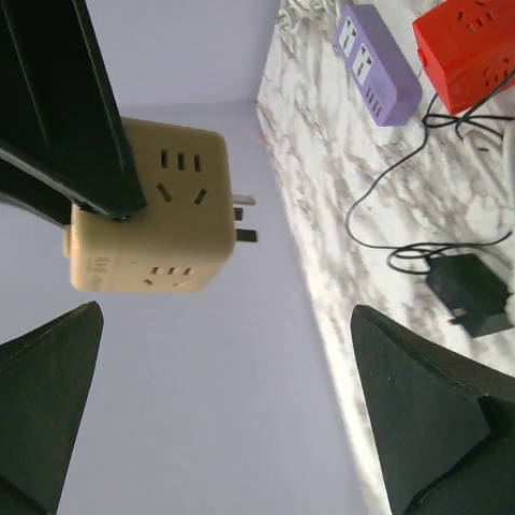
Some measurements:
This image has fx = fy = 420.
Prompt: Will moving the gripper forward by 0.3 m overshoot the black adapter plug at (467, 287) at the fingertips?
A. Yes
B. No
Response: A. Yes

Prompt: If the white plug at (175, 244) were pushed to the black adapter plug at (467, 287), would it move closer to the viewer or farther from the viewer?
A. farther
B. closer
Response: A. farther

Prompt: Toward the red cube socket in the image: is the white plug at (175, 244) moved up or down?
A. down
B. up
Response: B. up

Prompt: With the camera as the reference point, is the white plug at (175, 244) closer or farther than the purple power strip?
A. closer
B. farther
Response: A. closer

